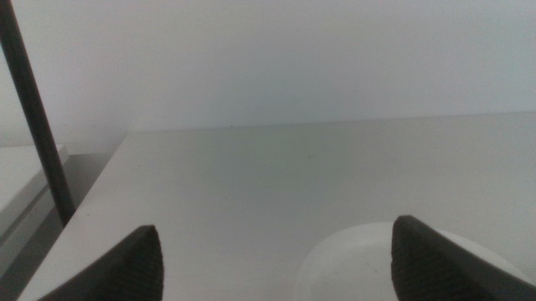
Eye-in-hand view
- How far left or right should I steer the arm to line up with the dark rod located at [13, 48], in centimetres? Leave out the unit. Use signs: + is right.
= -24.1
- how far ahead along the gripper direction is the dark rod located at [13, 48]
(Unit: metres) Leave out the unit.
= 0.270
